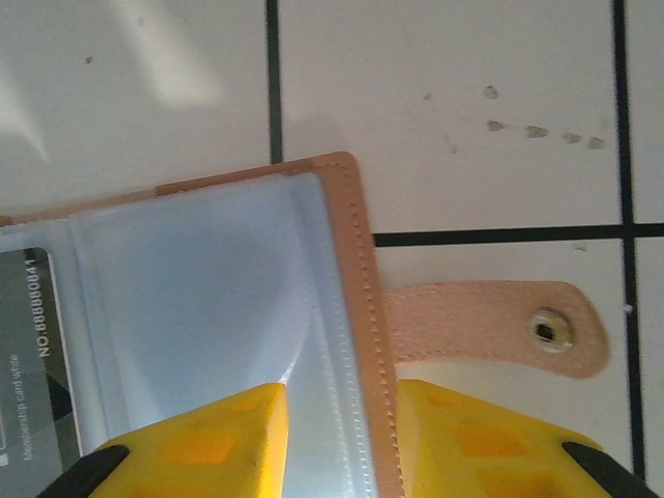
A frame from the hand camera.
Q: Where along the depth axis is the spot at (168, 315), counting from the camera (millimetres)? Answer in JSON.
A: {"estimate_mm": 111}
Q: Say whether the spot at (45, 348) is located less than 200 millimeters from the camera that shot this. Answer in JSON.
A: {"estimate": true}
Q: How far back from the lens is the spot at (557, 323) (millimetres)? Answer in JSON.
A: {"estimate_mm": 115}
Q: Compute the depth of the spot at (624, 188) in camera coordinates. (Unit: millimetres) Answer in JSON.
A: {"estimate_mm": 116}
